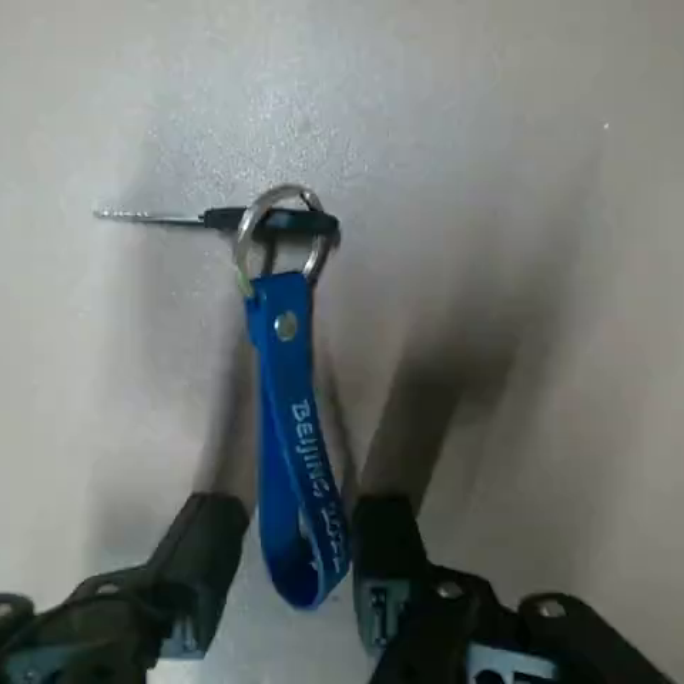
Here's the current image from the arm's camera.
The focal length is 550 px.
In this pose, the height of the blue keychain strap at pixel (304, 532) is 1.8 centimeters.
